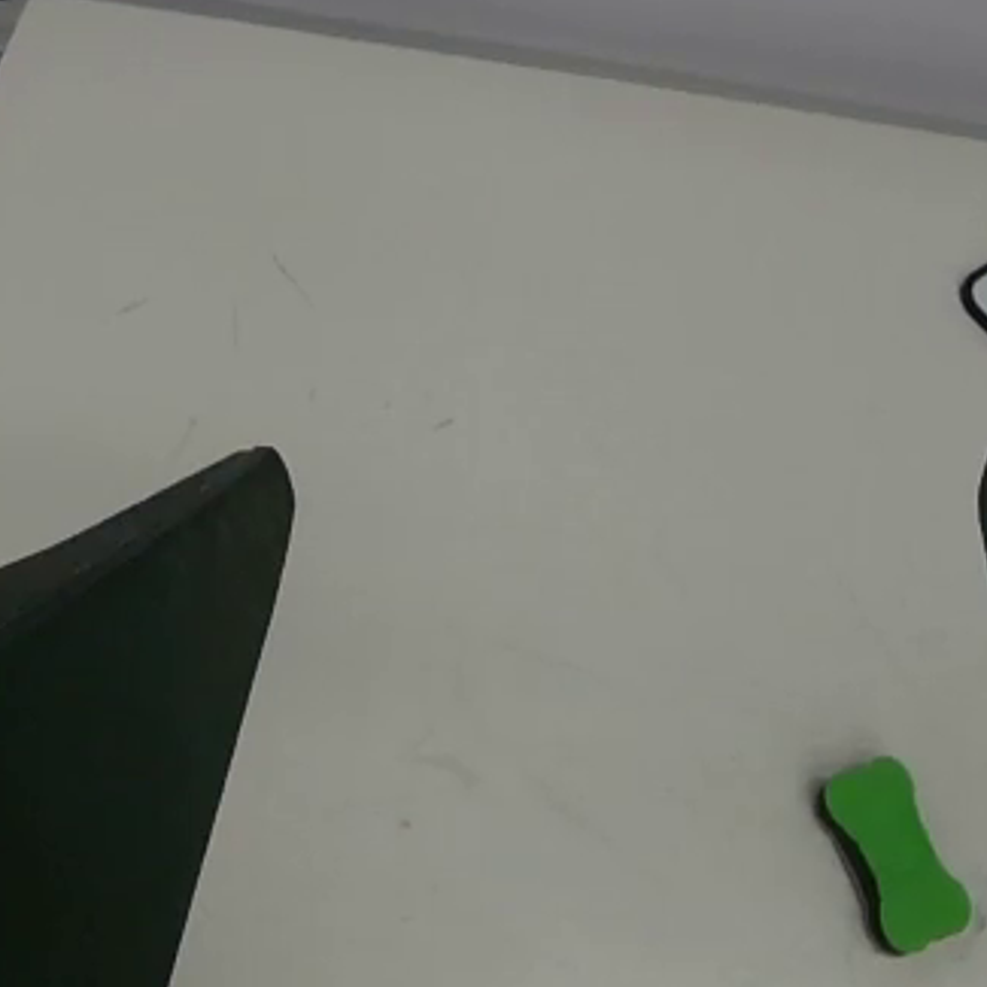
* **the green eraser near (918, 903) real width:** 3.5 centimeters
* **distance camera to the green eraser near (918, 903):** 46.7 centimeters
